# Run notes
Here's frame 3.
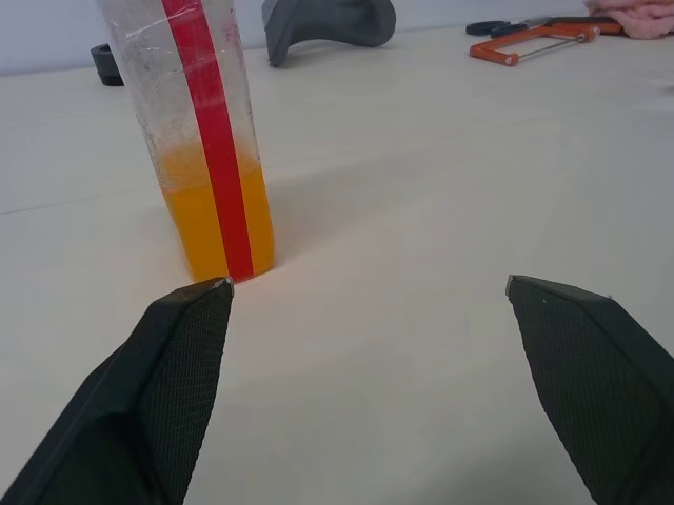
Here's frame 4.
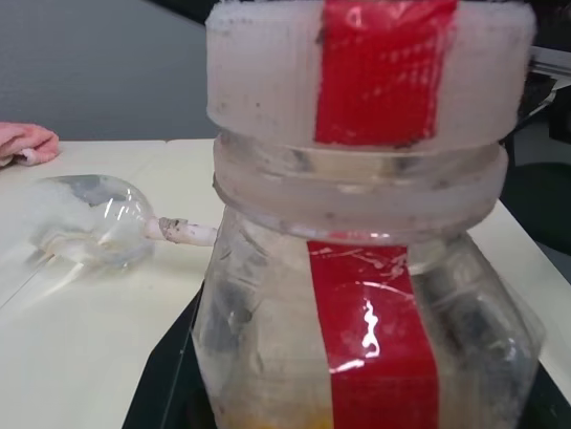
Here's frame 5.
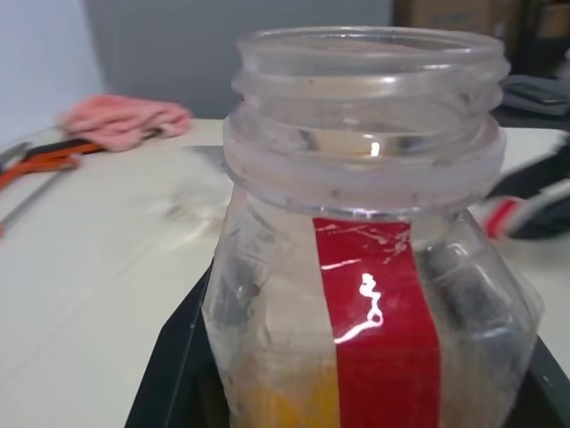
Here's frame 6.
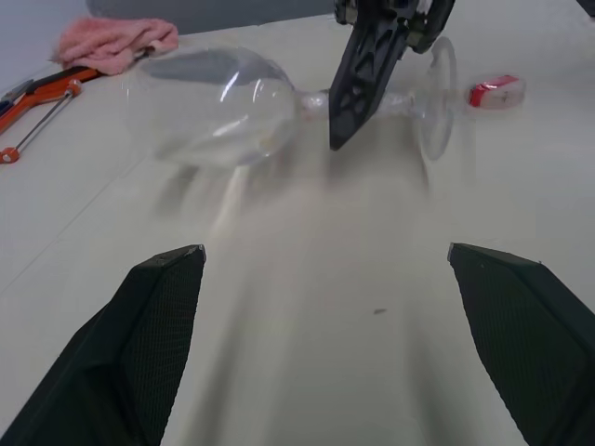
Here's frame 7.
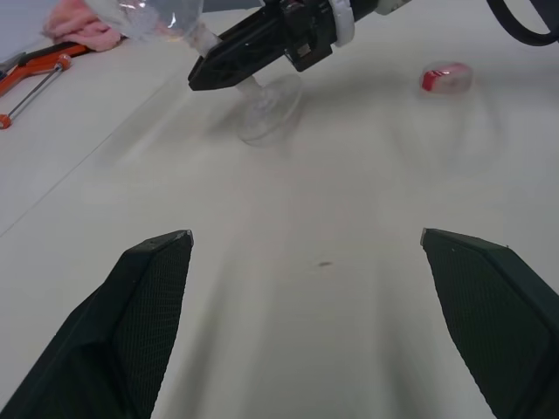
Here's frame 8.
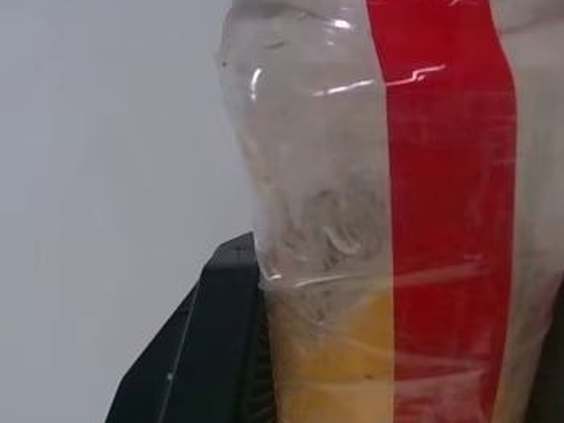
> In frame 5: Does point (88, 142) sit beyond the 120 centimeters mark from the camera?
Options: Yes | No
No
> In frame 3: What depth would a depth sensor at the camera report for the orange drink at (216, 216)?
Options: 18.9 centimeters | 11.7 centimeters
18.9 centimeters
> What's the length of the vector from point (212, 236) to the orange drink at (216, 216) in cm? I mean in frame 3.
1.0 centimeters
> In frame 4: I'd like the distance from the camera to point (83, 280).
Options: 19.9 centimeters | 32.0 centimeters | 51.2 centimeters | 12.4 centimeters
32.0 centimeters
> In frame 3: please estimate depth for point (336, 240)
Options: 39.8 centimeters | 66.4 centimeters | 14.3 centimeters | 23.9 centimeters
23.9 centimeters
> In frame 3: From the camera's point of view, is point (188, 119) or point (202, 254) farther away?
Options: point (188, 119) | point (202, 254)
point (202, 254)
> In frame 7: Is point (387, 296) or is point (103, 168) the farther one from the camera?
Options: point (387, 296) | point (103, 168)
point (103, 168)
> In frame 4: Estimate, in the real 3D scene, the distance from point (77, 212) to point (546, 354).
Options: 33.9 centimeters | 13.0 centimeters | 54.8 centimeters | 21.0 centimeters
33.9 centimeters
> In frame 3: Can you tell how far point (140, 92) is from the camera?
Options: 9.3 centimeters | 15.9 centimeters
15.9 centimeters
